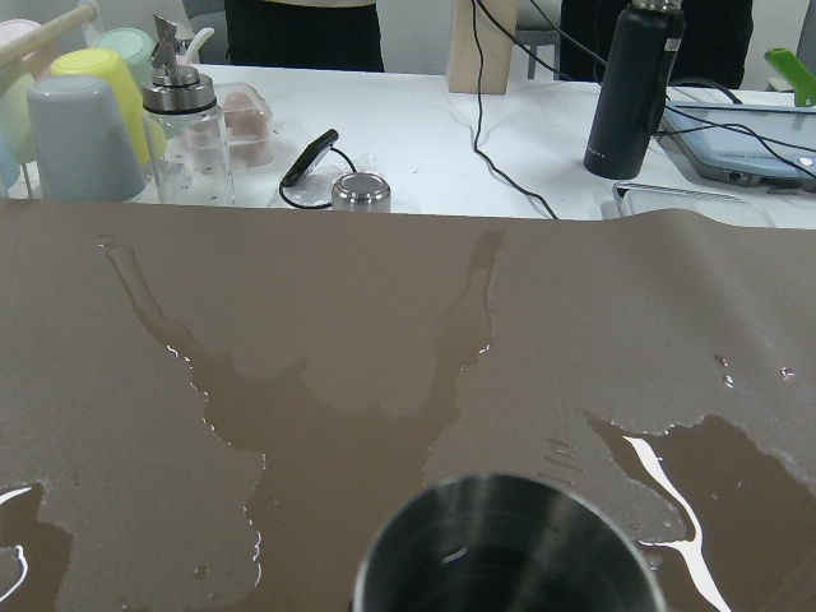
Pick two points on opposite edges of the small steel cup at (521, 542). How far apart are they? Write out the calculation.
Physical size ≈ 4.2 cm
Edges: (374, 542), (630, 542)
Size in the image = 630 − 374 = 256 px
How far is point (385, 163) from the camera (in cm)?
73.3
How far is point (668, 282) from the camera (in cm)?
36.6
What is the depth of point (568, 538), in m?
0.105
